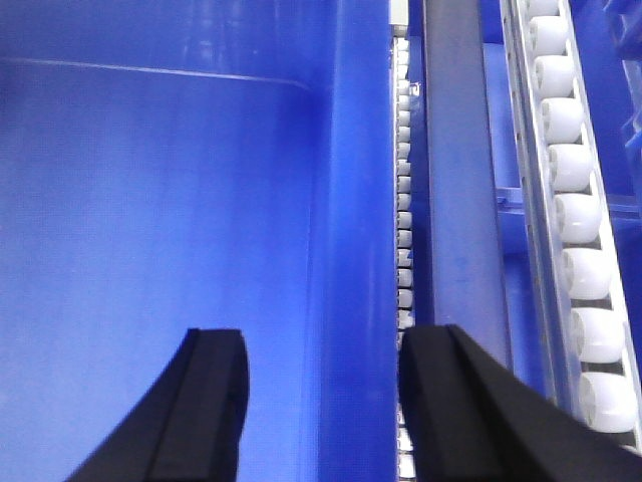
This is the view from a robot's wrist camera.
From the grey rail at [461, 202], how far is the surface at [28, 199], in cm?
24.4 centimeters
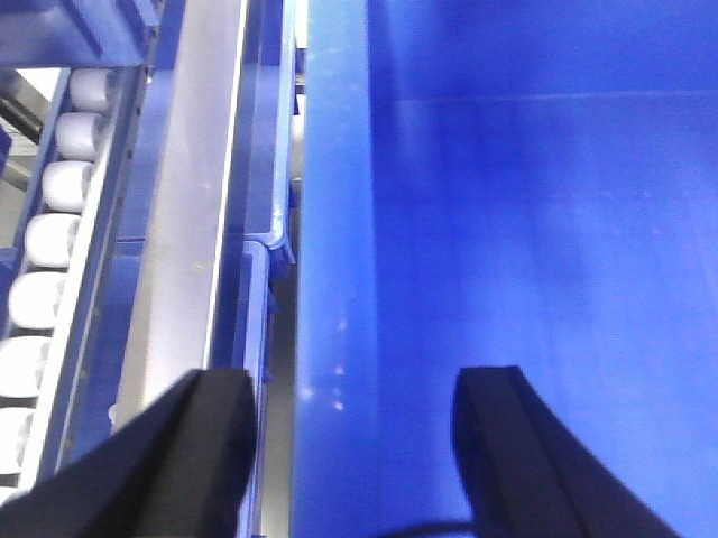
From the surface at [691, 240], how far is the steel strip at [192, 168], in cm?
26.1 centimeters
